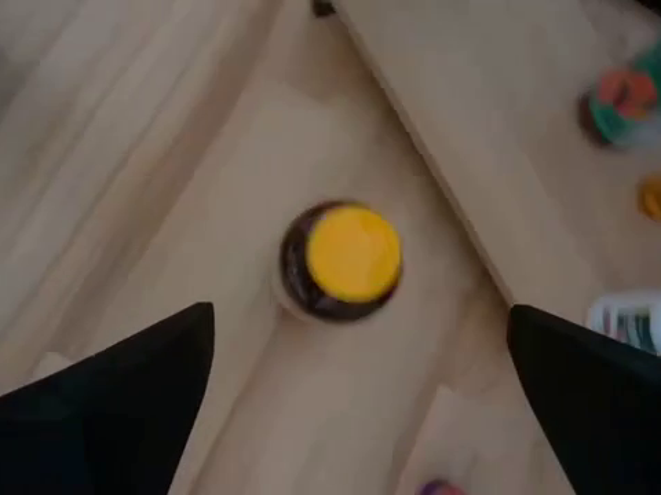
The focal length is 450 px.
[request] How far into the scene is pixel (65, 135), counting from the camera? Answer in inches. Reply in plain English.
[reply] Pixel (65, 135) sits about 13 inches away.
[request] What depth does the camera see pixel (620, 222) at? Answer in inches. Reply in plain English.
[reply] Around 14 inches.
[request] Give me the range from the camera to pixel (408, 176). Answer in inches. Reply in plain English.
[reply] Estimated at 15 inches.
[request] How much distance lies between pixel (620, 222) and pixel (7, 150), point to point? Answer in inches. Reply in plain English.
[reply] roughly 19 inches
[request] Estimate the camera's range to pixel (305, 110). Answer in inches. Reply in plain English.
[reply] Pixel (305, 110) sits about 15 inches away.
[request] Quick one: depth of pixel (357, 164)? Answer in inches. Reply in plain English.
[reply] Looks like 15 inches.
